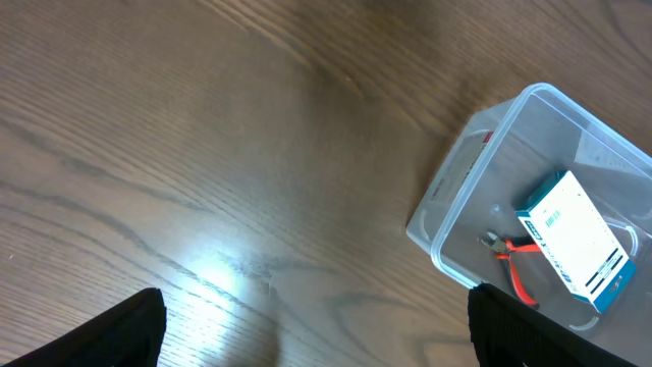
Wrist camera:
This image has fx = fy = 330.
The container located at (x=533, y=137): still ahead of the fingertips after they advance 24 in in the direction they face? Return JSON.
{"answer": false}
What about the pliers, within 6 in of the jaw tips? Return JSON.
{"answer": false}
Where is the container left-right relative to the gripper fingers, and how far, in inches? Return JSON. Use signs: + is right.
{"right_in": 9.4}
